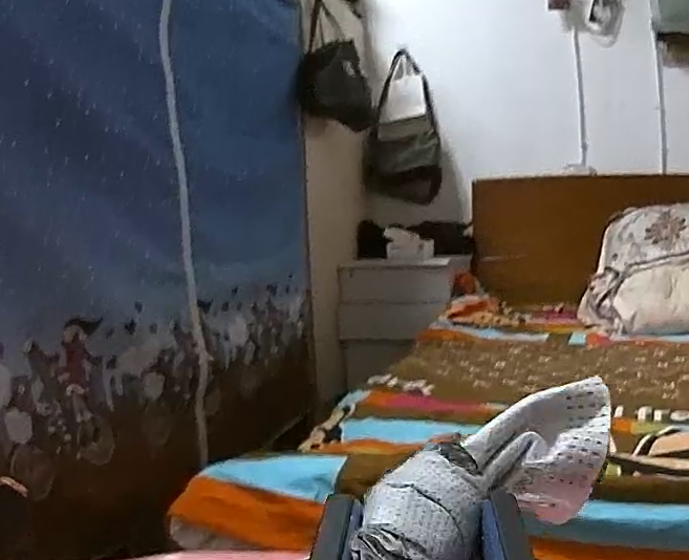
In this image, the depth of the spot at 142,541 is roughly 3.8 feet.
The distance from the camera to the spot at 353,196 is 8.6 feet.
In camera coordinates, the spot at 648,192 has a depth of 7.7 feet.
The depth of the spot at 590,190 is 8.0 feet.
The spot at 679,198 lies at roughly 7.5 feet from the camera.
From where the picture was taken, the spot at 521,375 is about 4.4 feet away.
